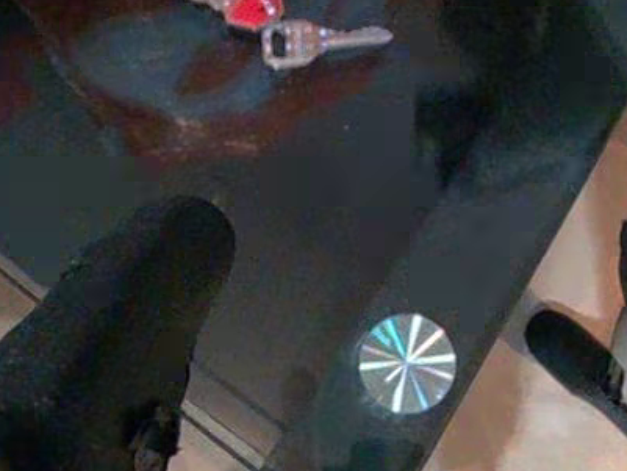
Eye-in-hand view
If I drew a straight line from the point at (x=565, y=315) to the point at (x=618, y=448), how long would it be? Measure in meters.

approx. 0.153m

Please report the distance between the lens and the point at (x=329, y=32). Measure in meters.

approx. 0.225m

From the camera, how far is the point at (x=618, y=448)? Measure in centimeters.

approx. 68.2cm

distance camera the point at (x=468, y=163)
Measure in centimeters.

approx. 21.2cm

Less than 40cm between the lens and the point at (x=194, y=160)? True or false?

true

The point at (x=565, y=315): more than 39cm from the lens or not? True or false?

true

